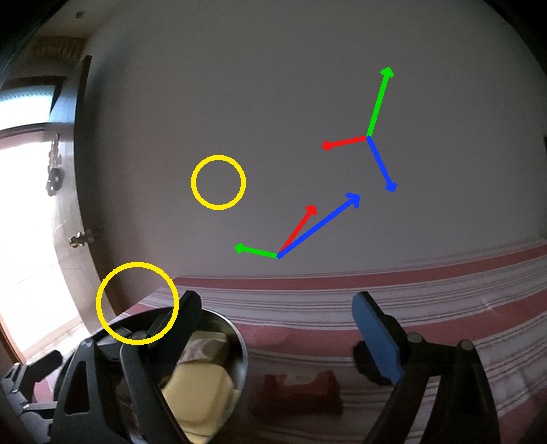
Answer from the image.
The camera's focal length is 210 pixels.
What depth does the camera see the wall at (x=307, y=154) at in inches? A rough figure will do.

Around 16 inches

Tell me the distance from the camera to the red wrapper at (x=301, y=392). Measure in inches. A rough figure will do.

Around 7 inches

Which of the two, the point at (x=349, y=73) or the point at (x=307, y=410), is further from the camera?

The point at (x=349, y=73)

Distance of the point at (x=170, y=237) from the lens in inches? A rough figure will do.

Around 23 inches

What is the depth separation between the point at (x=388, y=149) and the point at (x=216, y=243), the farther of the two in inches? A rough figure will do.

Around 8 inches

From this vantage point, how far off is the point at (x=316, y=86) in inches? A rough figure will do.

Around 14 inches

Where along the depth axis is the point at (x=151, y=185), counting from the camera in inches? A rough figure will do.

Around 22 inches

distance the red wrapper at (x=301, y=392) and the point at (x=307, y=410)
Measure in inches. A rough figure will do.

Around 1 inch

